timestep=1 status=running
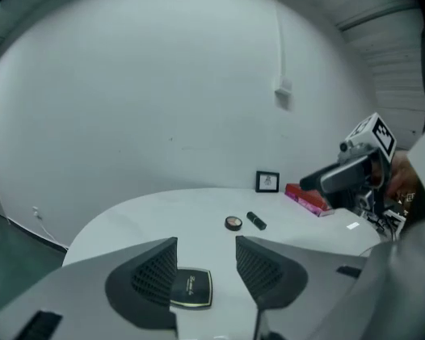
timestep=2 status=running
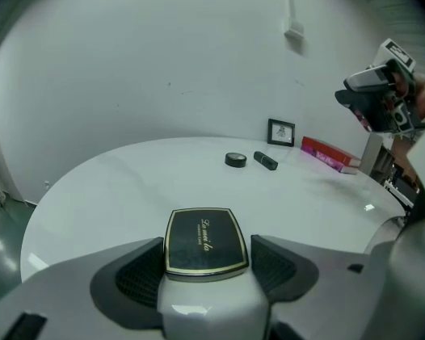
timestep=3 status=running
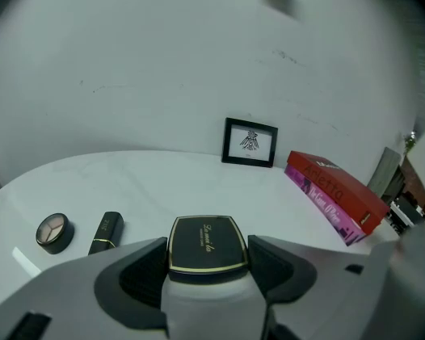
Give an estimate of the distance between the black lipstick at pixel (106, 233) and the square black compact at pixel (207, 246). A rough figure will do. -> 96 mm
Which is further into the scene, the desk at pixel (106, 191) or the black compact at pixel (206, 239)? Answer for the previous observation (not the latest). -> The desk
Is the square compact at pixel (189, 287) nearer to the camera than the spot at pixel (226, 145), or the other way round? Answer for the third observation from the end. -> The square compact at pixel (189, 287)
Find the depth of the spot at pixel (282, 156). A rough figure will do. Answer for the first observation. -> 645 mm
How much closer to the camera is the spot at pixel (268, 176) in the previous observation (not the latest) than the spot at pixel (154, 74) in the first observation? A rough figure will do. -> 183 mm
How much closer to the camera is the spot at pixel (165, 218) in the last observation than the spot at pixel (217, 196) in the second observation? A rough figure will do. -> 36 mm
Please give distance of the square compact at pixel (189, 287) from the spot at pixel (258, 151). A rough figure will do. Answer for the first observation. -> 609 mm
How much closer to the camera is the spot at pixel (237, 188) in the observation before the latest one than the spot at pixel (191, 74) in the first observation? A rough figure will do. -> 267 mm
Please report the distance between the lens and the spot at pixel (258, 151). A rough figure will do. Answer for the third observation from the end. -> 609 mm
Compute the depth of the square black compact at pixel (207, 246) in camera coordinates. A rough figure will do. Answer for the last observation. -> 93 mm
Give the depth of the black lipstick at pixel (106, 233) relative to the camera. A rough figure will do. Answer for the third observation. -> 82 mm
